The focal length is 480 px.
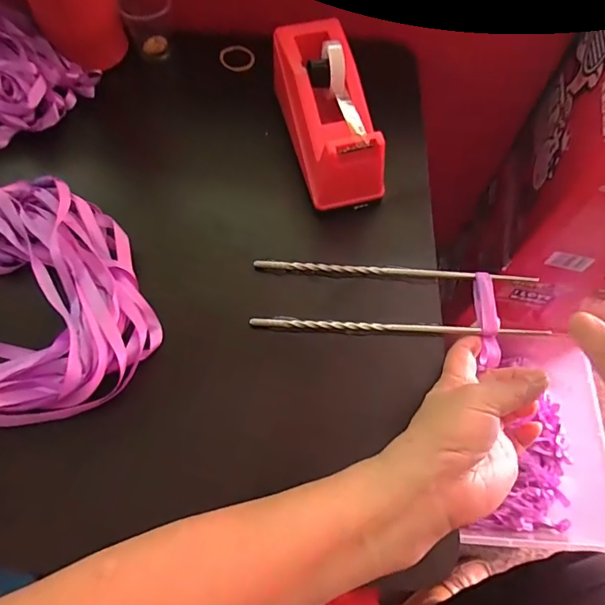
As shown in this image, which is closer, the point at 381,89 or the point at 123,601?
the point at 123,601

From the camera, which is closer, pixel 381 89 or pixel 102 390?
pixel 102 390

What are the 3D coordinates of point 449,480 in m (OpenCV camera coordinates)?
(0.081, 0.098, 0.264)

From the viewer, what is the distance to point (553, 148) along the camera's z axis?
0.521 metres

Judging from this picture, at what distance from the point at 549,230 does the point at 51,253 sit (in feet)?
1.560

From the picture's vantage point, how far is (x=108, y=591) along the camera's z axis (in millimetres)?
231

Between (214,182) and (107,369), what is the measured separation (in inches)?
11.85

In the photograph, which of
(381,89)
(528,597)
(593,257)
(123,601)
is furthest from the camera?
(528,597)

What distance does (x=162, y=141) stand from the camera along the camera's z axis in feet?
1.765

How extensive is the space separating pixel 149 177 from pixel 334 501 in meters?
0.426

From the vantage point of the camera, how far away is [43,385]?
334 millimetres

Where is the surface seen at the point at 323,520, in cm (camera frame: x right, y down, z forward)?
(1.1, 11.7, 25.6)

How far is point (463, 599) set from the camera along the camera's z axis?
0.732 metres

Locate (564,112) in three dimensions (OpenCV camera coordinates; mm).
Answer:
(282, -205, 515)

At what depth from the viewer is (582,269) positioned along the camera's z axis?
550 mm

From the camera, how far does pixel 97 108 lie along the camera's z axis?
0.497 metres

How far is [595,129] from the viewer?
42.6 centimetres

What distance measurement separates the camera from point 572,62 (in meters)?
0.516

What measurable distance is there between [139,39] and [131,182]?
0.478ft

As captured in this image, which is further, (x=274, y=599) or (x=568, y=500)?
(x=568, y=500)

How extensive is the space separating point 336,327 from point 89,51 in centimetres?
36.6

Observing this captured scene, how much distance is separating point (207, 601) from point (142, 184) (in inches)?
17.45

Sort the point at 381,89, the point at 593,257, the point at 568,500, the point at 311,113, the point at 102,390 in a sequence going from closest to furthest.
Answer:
the point at 102,390 < the point at 311,113 < the point at 381,89 < the point at 593,257 < the point at 568,500
